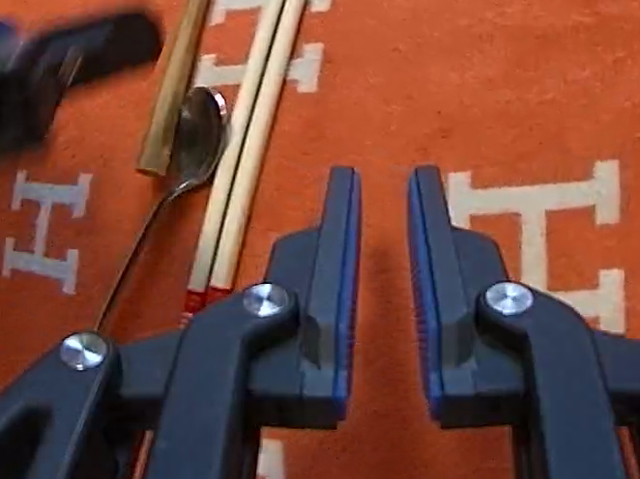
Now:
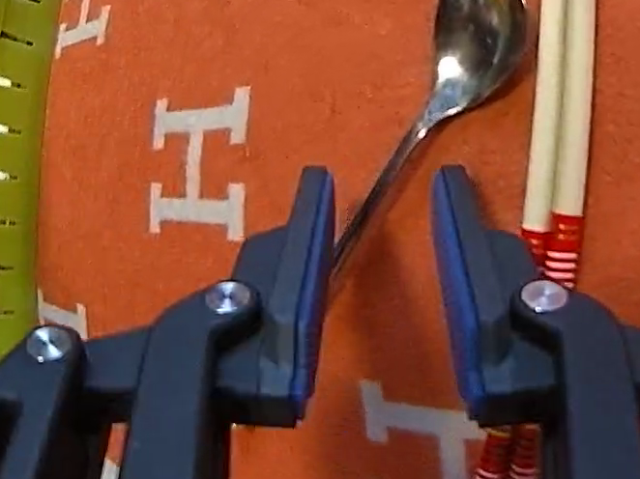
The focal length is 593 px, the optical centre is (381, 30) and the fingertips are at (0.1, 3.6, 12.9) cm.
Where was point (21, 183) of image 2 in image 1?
out of view
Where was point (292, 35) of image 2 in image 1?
[128, 141]
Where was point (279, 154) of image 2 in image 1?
[109, 233]
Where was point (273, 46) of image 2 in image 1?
[112, 147]
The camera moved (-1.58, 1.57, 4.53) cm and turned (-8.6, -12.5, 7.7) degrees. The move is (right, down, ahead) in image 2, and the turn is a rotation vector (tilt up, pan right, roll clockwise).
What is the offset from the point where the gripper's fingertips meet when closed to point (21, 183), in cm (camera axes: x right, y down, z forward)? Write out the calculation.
In image 1: out of view, so can't triangulate
Depth by eye ≈ 22.1 cm
Right of the camera ≈ -15.9 cm
Down from the camera ≈ 6.8 cm
From the fingertips = (right, down, depth) − fingertips = (-15.9, 6.8, 22.1) − (0.1, 3.6, 12.9) = (-16.0, 3.2, 9.2) cm
Is that point where the fingertips would close? no
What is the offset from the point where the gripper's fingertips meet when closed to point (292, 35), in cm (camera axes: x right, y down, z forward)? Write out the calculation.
In image 1: (128, 141)
Lens distortion: too large to triangulate
Depth by eye ≈ 16.7 cm
Right of the camera = (x − centre x) × depth ÷ focal length = (292 − 381) × 16.7 ÷ 593 = -2.5 cm
Down from the camera = (y − centre y) × depth ÷ focal length = (35 − 30) × 16.7 ÷ 593 = 0.1 cm
From the fingertips = (right, down, depth) − fingertips = (-2.5, 0.1, 16.7) − (0.1, 3.6, 12.9) = (-2.6, -3.5, 3.8) cm
Is that point where the fingertips would close? no
